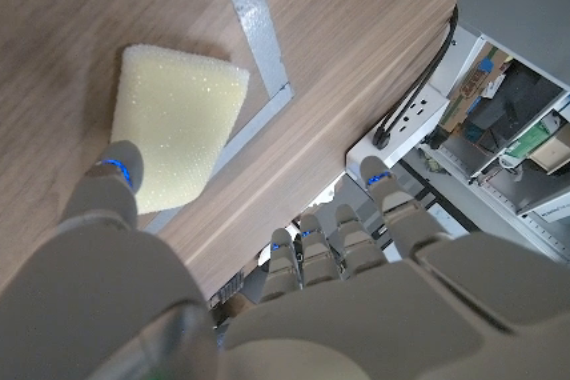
Prompt: Please, the length of the sponge?
Response: 10 cm

Prompt: Can I get the width of the sponge?
Response: 7 cm

Prompt: In this picture, how far from the camera is the sponge?
Response: 15 cm

